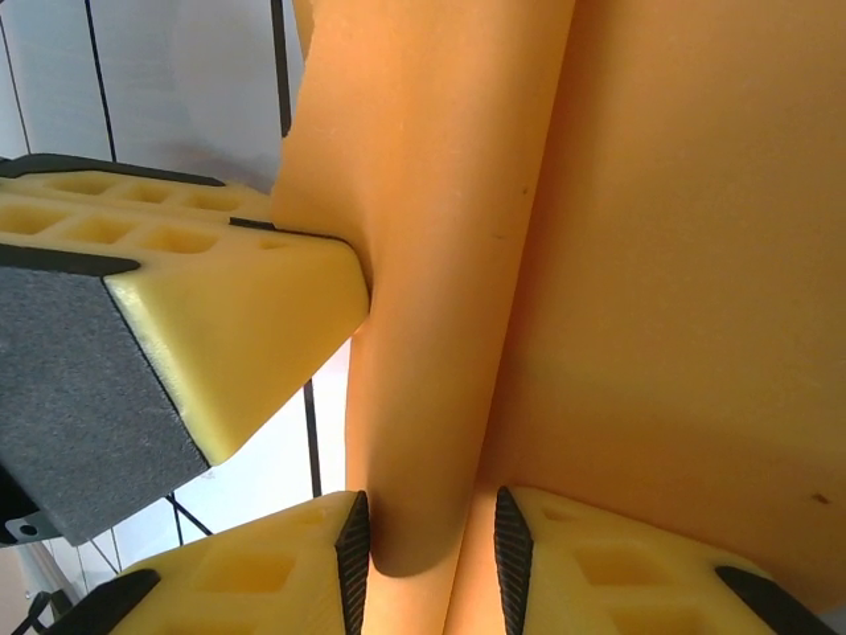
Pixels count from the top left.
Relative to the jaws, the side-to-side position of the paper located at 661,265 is 28 millimetres right.
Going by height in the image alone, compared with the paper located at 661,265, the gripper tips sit lower.
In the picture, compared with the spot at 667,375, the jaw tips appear lower.
